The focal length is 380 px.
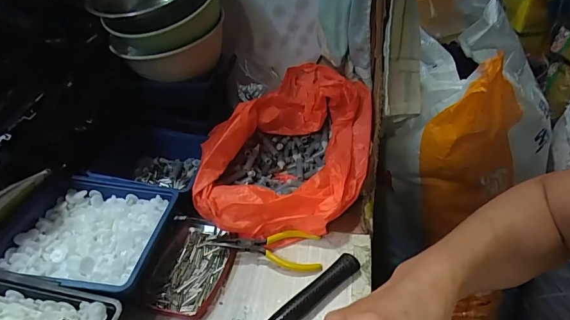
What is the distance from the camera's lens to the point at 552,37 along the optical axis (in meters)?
1.51

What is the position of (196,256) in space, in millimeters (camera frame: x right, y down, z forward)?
(-105, 113, 450)

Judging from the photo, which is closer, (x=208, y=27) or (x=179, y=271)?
(x=179, y=271)

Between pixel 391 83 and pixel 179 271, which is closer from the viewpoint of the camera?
pixel 179 271

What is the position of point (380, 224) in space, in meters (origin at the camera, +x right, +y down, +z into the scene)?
(0.181, 0.121, 0.720)

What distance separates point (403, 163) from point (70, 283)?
0.44 metres

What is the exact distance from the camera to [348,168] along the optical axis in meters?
0.47

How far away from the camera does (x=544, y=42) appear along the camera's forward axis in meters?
1.57

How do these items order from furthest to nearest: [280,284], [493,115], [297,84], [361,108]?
[297,84] > [361,108] > [493,115] > [280,284]

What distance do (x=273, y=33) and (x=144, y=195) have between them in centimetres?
32.2

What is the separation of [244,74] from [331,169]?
0.628ft

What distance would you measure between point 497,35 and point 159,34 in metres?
0.52

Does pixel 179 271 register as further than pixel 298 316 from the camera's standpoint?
Yes

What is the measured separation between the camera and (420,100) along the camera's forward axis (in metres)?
0.55

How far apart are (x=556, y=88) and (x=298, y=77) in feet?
4.57

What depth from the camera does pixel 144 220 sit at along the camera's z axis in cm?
44.3

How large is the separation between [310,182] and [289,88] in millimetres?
186

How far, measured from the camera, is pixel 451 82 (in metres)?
0.55

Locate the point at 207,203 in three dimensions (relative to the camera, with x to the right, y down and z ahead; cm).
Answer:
(-9.2, 5.1, 45.0)

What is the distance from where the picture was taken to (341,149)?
1.588ft

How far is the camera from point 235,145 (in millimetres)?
493

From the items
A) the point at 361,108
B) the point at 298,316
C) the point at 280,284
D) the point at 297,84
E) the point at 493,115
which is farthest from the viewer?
the point at 297,84

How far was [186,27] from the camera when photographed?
0.50 meters
